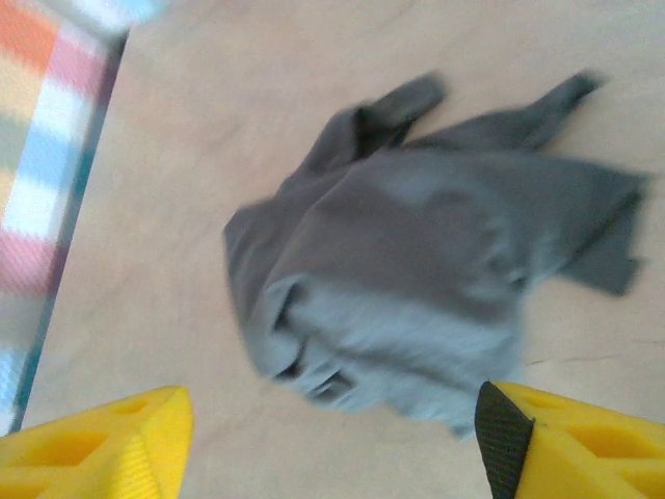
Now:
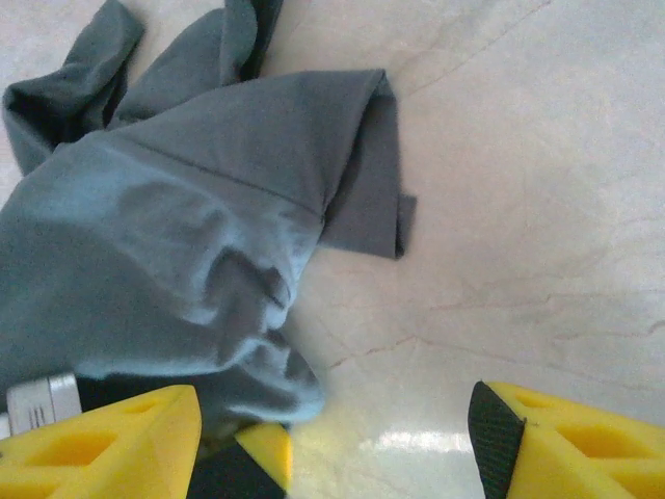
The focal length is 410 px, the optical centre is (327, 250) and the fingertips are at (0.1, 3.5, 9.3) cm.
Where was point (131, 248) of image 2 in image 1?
[435, 230]
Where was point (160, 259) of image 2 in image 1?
[453, 244]
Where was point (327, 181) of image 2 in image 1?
[587, 232]
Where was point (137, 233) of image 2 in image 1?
[442, 221]
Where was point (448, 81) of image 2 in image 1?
out of view
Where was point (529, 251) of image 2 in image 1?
out of view
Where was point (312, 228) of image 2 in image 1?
[558, 259]
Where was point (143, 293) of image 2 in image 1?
[439, 263]
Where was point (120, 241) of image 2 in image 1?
[425, 222]
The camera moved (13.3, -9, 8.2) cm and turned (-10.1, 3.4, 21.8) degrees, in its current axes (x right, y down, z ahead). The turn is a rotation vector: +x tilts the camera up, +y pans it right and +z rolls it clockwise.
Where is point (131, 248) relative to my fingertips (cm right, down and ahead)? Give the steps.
Same point in image 1: (435, 230)
Lens distortion: small
With the camera's turn undone = (435, 230) rotated by (10.1, -3.4, -21.8) degrees = (384, 123)
Parallax in x = 384 - 131 = 253 px
Pixels from centre = 384 - 327 = 57 px
Depth = (focal length * move right - pixels from centre * move ahead) / parallax = (410 * 13.3 - 57 * 8.2) / 253 = (5453 - 467.4) / 253 = 4985.6 / 253 = 19.7 cm
Right of the camera = (x - centre x) * depth / focal length = (131 - 327) * 19.7 / 410 = -9.4 cm
Down from the camera = (y - centre y) * depth / focal length = (248 - 250) * 19.7 / 410 = -0.1 cm
Offset = (right, down, depth) - fingertips = (-9.4, -0.1, 19.7) - (0.1, 3.5, 9.3) = (-9.5, -3.6, 10.4) cm
Is that point where the fingertips would close? no
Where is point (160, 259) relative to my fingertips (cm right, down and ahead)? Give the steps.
Same point in image 1: (453, 244)
Lens distortion: small
With the camera's turn undone = (453, 244) rotated by (10.1, -3.4, -21.8) degrees = (405, 130)
Parallax in x = 405 - 160 = 245 px
Pixels from centre = 405 - 327 = 78 px
Depth = (focal length * move right - pixels from centre * move ahead) / parallax = (410 * 13.3 - 78 * 8.2) / 245 = (5453 - 639.6) / 245 = 4813.4 / 245 = 19.6 cm
Right of the camera = (x - centre x) * depth / focal length = (160 - 327) * 19.6 / 410 = -8.0 cm
Down from the camera = (y - centre y) * depth / focal length = (259 - 250) * 19.6 / 410 = 0.4 cm
Offset = (right, down, depth) - fingertips = (-8.0, 0.4, 19.6) - (0.1, 3.5, 9.3) = (-8.1, -3.1, 10.3) cm
Is that point where the fingertips would close? no
